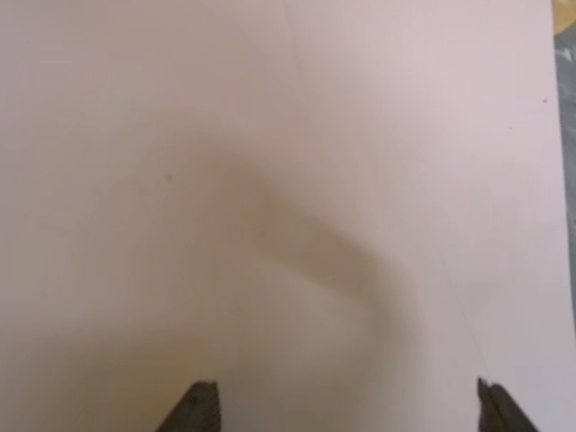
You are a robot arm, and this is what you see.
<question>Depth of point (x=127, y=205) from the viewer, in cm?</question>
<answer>10.5</answer>
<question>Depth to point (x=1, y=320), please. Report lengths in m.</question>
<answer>0.097</answer>
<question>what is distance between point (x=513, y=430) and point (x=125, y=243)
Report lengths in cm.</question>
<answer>8.0</answer>
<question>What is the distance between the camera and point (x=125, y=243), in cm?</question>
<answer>10.4</answer>
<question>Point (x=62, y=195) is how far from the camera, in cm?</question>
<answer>10.1</answer>
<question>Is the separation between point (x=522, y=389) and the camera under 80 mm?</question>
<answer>No</answer>
